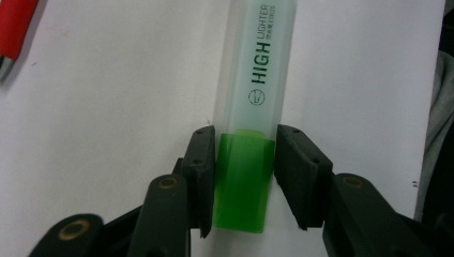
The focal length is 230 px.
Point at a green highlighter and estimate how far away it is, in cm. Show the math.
Location: (244, 163)
Opposite edges: (226, 109), (279, 117)
Size in the image = √((279 - 226)² + (117 - 109)²) = 54 px
Real size ≈ 2.2 cm
Distance from the camera = focal length × real size / size in the image = 230 × 2.2 / 54 = 9.4 cm
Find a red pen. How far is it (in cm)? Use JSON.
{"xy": [14, 12], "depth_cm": 11.1}
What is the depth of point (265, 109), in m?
0.09
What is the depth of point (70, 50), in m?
0.12
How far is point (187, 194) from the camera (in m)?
0.06
